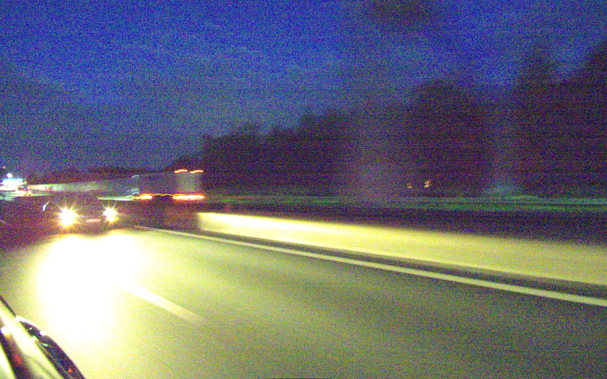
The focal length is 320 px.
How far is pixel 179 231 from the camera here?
38.9 ft

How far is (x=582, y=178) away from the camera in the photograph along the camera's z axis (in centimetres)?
2270

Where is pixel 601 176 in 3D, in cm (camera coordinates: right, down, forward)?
(2142, -80, 2231)

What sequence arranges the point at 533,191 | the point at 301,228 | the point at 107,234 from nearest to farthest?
the point at 301,228 < the point at 107,234 < the point at 533,191

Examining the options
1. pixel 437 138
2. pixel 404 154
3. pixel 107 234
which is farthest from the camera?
pixel 404 154

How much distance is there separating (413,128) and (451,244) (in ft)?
96.7

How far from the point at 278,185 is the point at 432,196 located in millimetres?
21717

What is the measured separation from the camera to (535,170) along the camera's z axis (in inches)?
966

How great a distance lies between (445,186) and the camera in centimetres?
2876

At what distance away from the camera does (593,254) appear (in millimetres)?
4991

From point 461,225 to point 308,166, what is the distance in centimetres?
3204

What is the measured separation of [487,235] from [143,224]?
48.5 ft

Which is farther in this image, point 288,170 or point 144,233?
point 288,170

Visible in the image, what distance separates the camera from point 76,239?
1051cm

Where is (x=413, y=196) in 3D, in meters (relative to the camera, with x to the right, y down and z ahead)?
(10.63, 0.74, 29.35)

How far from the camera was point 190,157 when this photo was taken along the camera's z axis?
71405 millimetres

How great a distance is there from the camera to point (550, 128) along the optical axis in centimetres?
2375

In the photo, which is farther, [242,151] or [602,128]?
[242,151]

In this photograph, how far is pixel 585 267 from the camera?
4.98m

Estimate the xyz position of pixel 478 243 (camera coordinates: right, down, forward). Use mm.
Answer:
(3470, 1035, 6099)

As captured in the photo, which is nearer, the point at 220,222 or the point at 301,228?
the point at 301,228

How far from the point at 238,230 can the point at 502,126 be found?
72.4 feet

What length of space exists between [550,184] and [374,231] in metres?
23.6
